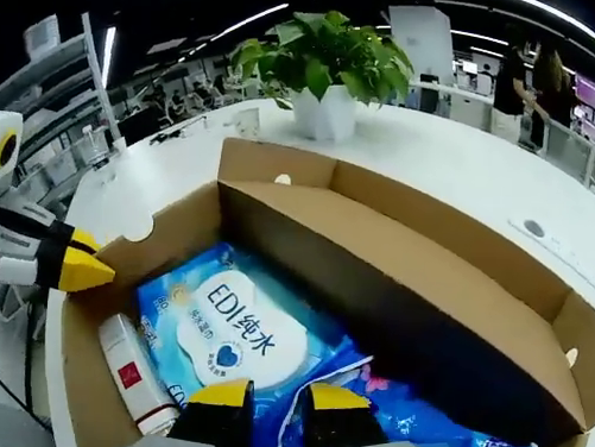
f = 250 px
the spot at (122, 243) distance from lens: 15.9 centimeters
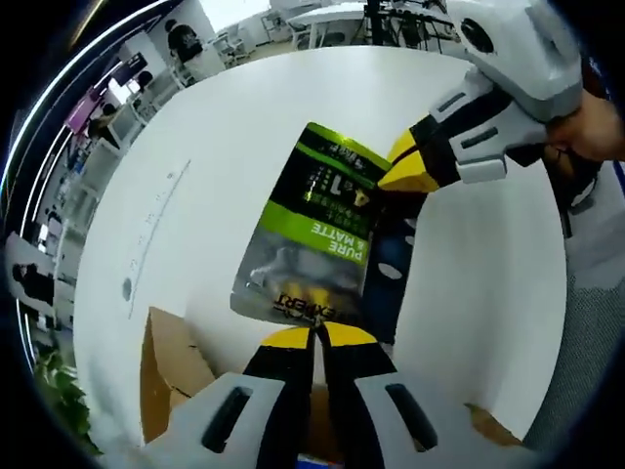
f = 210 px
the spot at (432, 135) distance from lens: 11.3 centimeters
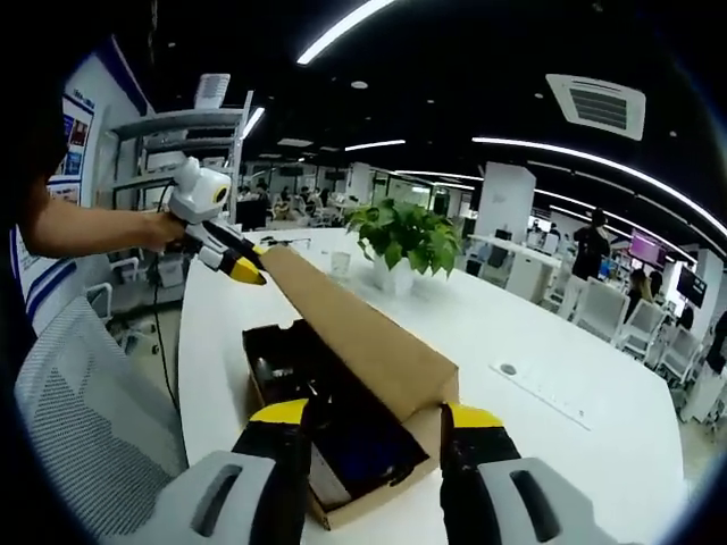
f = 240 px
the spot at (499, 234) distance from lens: 463.0 centimeters
